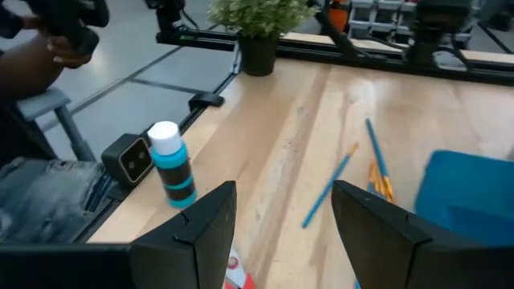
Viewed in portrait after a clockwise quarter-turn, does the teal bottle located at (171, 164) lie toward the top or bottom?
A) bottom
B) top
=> B
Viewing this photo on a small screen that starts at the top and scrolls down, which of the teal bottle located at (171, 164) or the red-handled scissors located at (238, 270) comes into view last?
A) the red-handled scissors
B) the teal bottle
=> A
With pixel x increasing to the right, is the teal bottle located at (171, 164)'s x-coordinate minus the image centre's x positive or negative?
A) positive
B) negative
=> B
